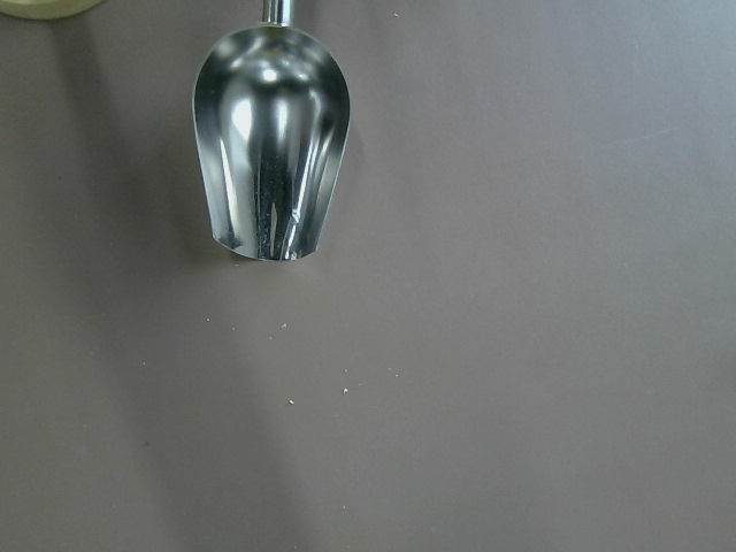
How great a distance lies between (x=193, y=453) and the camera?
38.0 centimetres

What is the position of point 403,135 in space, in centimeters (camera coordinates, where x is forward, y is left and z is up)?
(37.0, -2.3, 9.7)

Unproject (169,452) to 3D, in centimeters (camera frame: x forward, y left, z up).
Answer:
(37.9, 14.3, -12.7)

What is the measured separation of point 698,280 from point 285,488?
338 millimetres

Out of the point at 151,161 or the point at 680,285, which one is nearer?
the point at 151,161

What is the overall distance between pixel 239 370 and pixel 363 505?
135 millimetres

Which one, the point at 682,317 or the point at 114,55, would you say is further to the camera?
the point at 682,317

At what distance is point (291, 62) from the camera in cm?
32.9

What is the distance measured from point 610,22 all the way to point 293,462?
1.260 feet

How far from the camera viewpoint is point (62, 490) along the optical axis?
0.378 m

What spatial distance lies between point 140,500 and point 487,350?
272mm

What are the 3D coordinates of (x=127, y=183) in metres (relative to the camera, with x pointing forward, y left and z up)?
(0.363, 0.166, 0.062)

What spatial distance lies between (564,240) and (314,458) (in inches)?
9.40

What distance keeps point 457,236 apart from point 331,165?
0.339 ft

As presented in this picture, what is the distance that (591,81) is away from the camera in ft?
1.225

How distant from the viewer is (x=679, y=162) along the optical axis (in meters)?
0.381

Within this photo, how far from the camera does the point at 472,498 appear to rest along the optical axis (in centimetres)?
39.4

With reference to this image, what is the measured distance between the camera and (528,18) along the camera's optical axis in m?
0.368

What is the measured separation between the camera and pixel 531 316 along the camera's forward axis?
1.263ft

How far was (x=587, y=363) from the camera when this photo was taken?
15.35 inches

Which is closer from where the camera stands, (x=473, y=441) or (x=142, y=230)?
(x=142, y=230)
